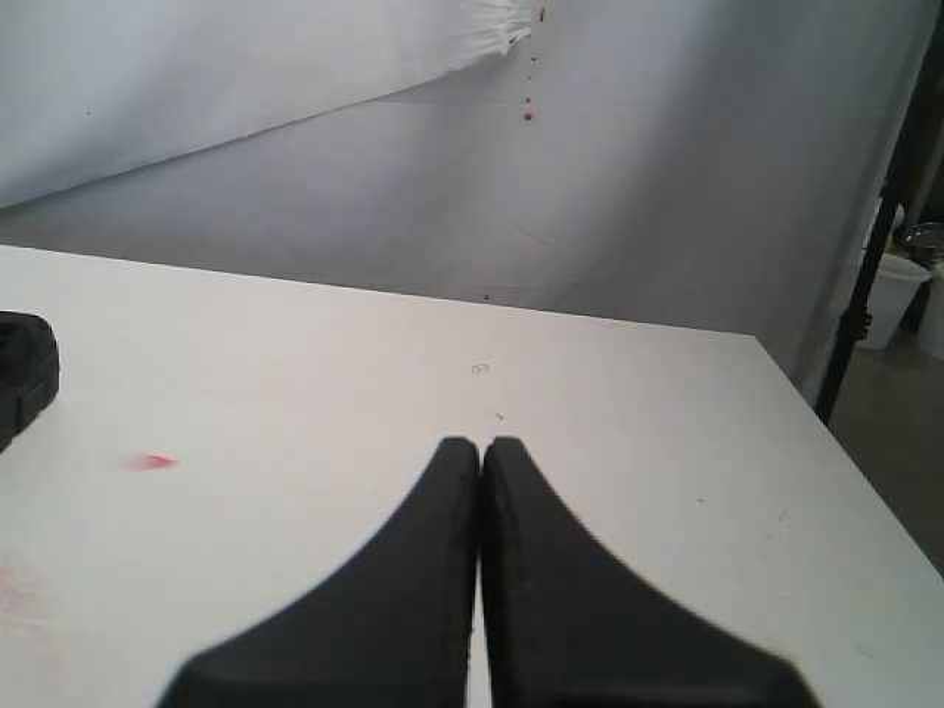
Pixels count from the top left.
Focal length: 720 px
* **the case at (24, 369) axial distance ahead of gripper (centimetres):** 30.8
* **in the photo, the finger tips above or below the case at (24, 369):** below
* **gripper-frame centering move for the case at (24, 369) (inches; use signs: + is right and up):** -10.5, -4.2
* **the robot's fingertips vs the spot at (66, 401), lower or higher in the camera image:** lower
